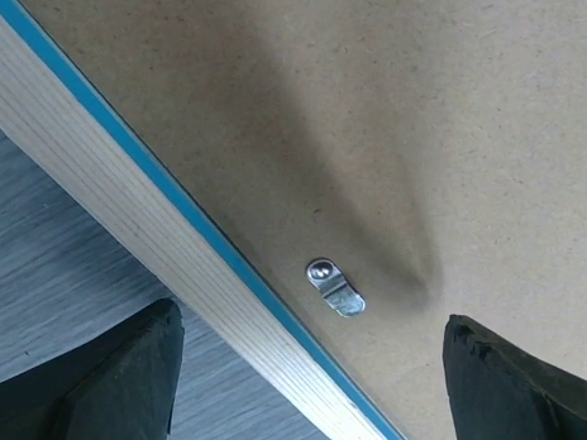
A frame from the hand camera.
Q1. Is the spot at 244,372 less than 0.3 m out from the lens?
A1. yes

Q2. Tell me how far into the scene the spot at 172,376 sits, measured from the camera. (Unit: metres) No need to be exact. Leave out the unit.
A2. 0.14

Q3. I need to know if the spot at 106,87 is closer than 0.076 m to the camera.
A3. no

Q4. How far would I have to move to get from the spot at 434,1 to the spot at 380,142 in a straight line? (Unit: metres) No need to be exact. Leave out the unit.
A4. 0.03

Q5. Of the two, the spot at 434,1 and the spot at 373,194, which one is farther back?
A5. spot at 373,194

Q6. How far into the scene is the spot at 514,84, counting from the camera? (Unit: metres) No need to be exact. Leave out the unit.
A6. 0.13

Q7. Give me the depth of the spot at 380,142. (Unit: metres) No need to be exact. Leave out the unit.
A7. 0.13

